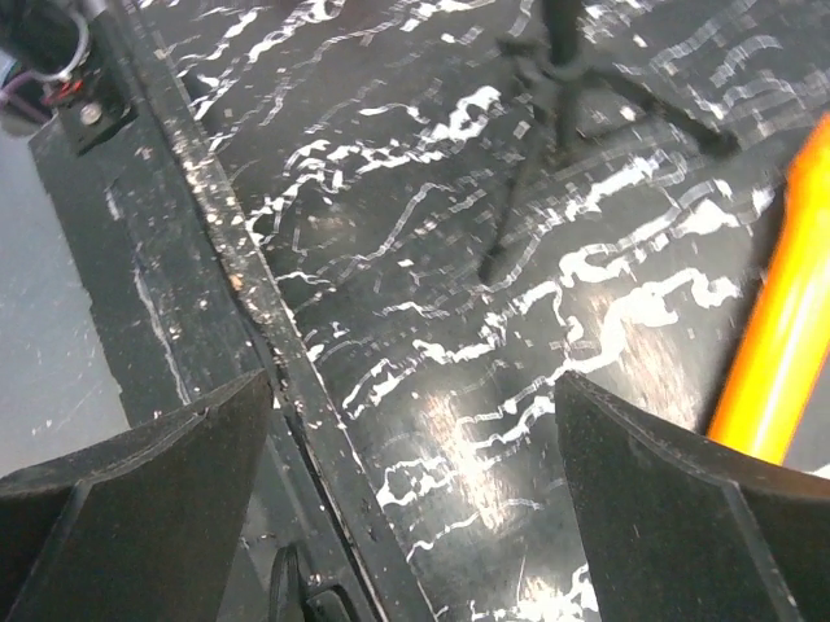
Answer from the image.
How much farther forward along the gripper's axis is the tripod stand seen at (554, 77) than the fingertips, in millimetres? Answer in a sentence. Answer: Counting only the direction the gripper points, the tripod stand seen at (554, 77) is ahead of the jaw tips by 145 millimetres.
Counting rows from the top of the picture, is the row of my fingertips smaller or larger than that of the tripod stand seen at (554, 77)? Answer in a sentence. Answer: The row number is larger for the fingertips.
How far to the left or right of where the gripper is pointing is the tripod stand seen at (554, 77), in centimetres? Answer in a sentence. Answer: The left/right displacement of the tripod stand seen at (554, 77) relative to the tool tip is 6.3 centimetres to the right.
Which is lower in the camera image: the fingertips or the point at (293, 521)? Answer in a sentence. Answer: The point at (293, 521) is lower in the camera image.
